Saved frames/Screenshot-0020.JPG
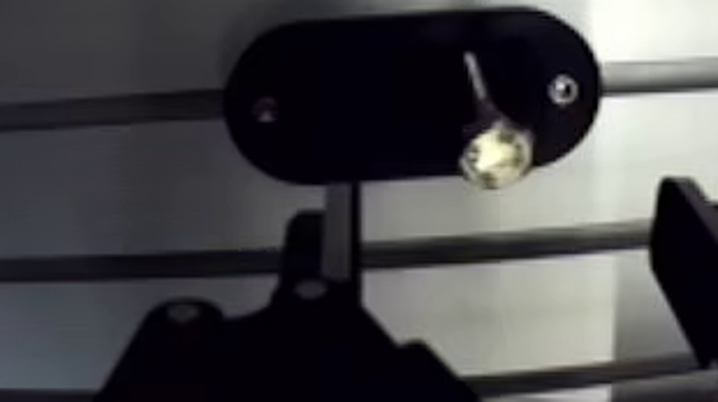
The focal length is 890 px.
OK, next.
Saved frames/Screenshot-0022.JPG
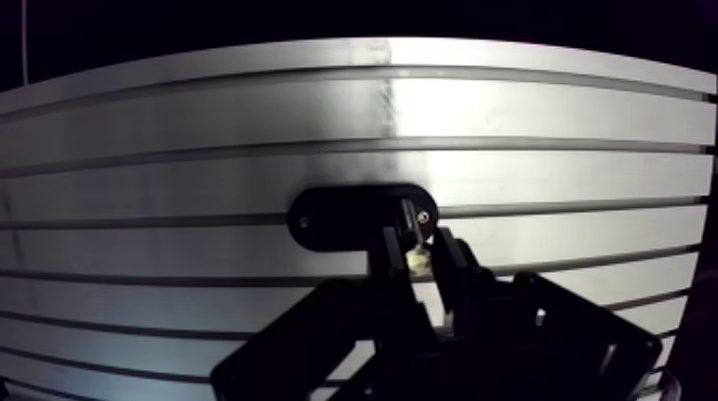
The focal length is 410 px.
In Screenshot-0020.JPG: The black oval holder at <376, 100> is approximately 1.8 inches in width.
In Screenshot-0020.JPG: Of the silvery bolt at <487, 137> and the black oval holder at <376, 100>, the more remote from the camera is the black oval holder.
